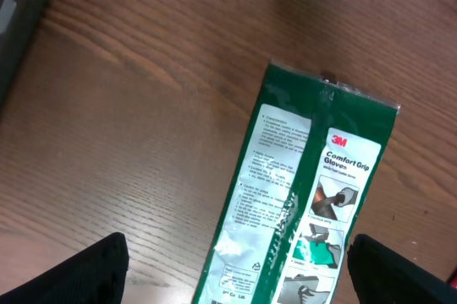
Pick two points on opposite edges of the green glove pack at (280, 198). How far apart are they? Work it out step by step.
True size: about 13.3 cm
Edge pixels: (232, 182), (354, 222)
Apparent size = sqrt((354 - 232)^2 + (222 - 182)^2) = 128 px
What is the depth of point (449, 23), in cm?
28.8
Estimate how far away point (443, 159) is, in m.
0.29
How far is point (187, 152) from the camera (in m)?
0.27
